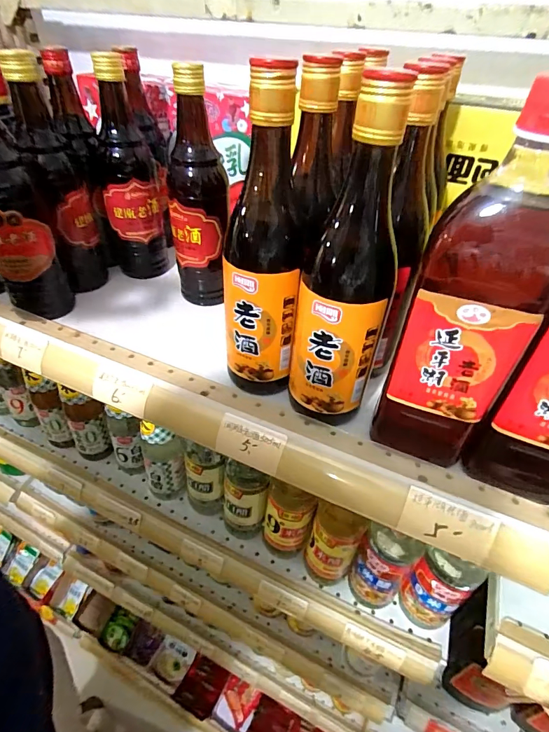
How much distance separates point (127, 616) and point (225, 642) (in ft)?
1.75

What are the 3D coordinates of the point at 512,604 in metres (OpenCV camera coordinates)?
(0.246, 0.245, 0.405)

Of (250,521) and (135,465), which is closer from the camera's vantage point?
(250,521)

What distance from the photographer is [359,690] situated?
26.97 inches

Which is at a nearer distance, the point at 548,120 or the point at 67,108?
the point at 548,120

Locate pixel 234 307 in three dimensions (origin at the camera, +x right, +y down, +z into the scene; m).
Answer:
(-0.033, -0.048, 0.320)

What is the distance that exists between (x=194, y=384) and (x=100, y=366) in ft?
0.33

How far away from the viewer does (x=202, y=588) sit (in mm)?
797

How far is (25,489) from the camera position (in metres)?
0.92

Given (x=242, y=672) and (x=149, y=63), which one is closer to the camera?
(x=149, y=63)

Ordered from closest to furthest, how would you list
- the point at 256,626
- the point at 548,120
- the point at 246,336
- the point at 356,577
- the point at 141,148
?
the point at 548,120 < the point at 246,336 < the point at 141,148 < the point at 356,577 < the point at 256,626

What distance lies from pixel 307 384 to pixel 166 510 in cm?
41.6

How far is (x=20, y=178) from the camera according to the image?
1.237 feet

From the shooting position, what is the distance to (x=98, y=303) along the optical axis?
48.6cm

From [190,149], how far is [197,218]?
0.07 metres

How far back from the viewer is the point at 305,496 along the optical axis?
1.655 ft

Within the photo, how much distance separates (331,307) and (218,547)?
45.3 centimetres

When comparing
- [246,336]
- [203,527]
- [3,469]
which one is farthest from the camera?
[3,469]

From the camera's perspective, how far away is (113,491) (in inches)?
24.86

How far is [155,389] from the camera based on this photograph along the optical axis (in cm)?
38.4

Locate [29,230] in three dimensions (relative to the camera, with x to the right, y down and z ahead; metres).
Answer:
(-0.238, -0.132, 0.382)

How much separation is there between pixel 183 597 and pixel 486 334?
0.79 metres

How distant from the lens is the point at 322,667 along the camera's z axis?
0.71m
